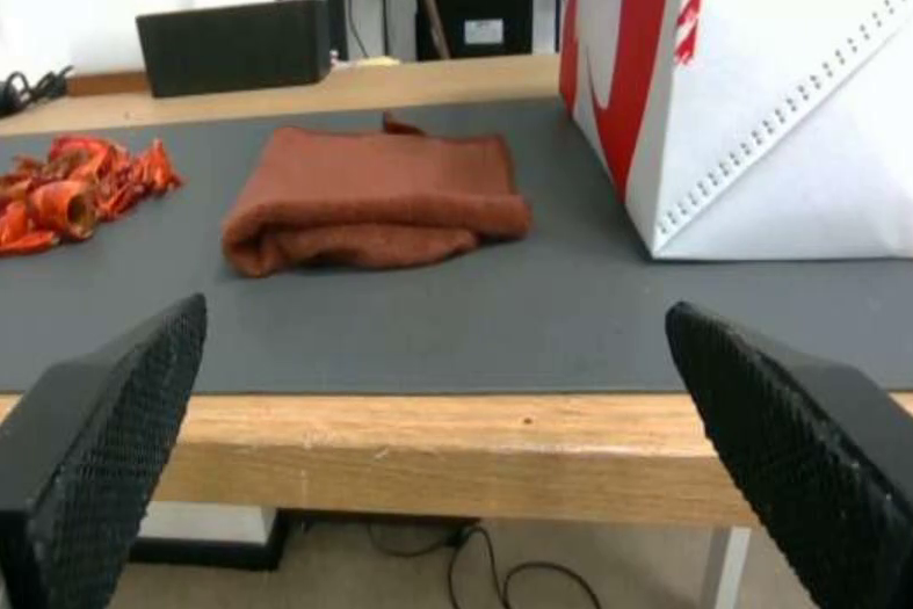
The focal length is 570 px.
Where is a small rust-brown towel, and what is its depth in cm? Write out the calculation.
Location: (398, 196)
Endpoints: (237, 201), (512, 183)
Size in the image = √((512 - 237)² + (201 - 183)²) = 276 px
Real size ≈ 15.7 cm
Depth = focal length · real size / size in the image = 570 · 15.7 / 276 = 32.4 cm
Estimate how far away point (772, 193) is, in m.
0.254
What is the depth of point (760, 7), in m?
0.229
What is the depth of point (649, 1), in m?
0.267
